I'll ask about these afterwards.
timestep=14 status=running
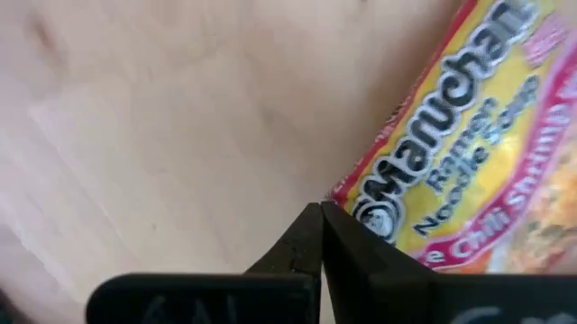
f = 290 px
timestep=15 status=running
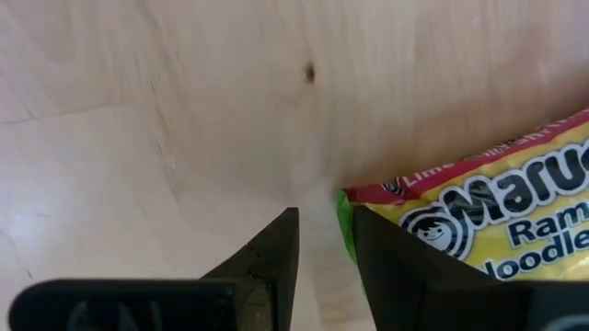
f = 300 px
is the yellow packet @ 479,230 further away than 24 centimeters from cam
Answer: no
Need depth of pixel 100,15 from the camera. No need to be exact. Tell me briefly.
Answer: Roughly 8 centimeters.
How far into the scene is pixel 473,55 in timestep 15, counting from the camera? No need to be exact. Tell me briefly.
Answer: It's about 10 centimeters away.
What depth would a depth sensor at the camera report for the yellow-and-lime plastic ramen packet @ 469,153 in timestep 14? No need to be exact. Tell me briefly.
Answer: About 10 centimeters from the camera.
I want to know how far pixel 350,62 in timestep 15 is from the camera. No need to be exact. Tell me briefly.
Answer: Roughly 9 centimeters from the viewpoint.
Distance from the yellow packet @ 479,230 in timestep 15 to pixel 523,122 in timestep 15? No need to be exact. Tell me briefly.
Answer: Best guess: 4 centimeters.
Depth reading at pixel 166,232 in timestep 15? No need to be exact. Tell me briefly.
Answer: About 12 centimeters.
